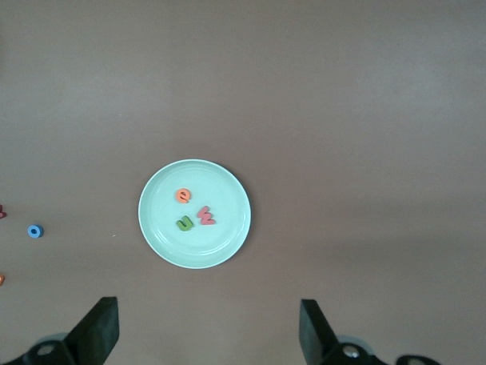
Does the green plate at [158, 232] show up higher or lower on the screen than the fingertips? Higher
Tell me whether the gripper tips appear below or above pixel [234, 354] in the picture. Above
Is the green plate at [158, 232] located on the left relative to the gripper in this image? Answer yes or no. Yes
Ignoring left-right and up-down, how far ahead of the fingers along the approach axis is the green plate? Around 40.4 cm
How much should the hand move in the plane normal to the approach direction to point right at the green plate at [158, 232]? 12.1 cm left, 5.9 cm down
